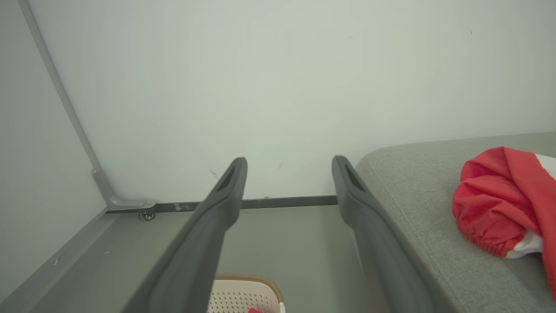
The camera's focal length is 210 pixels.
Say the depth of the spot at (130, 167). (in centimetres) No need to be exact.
roughly 92 centimetres

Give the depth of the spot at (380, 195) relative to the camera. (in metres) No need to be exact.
roughly 0.44 metres

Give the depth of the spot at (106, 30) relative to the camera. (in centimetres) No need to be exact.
roughly 67 centimetres

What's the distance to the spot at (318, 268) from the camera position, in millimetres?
roughly 691 millimetres

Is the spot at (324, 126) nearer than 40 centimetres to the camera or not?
no

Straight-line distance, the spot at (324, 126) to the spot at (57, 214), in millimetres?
roughly 1012 millimetres

